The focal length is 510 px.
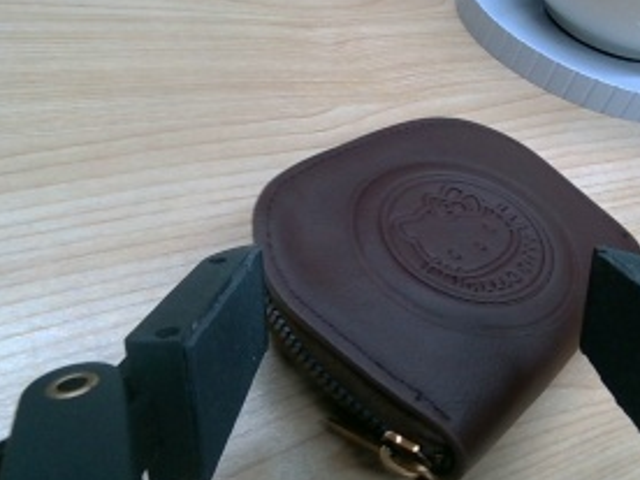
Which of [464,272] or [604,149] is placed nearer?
[464,272]

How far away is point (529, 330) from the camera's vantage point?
0.118 metres

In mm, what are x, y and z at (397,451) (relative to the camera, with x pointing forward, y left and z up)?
(105, -17, -45)

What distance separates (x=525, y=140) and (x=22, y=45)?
0.680ft

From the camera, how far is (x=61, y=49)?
0.692 feet

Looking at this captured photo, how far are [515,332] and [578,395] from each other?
0.142 feet

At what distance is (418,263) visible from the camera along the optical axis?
0.127m

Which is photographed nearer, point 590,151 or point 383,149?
point 383,149

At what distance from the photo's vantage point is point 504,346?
0.114 metres

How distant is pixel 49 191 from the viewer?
165 millimetres

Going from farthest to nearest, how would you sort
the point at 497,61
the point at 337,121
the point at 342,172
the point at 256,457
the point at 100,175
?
the point at 497,61, the point at 337,121, the point at 100,175, the point at 342,172, the point at 256,457

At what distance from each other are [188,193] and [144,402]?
0.110 metres

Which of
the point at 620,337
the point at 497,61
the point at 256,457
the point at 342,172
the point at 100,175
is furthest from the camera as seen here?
the point at 497,61

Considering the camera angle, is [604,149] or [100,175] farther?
[604,149]

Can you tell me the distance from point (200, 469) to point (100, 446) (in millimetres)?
19

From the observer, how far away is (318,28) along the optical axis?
250 mm

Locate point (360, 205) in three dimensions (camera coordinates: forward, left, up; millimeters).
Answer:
(136, -11, 9)

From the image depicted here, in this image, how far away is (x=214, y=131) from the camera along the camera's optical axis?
19.2 centimetres

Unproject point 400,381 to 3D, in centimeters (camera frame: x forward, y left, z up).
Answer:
(10.5, -1.7, -3.0)

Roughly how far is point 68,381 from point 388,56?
215mm

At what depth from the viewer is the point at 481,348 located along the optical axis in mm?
112

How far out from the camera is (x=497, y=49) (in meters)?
0.256
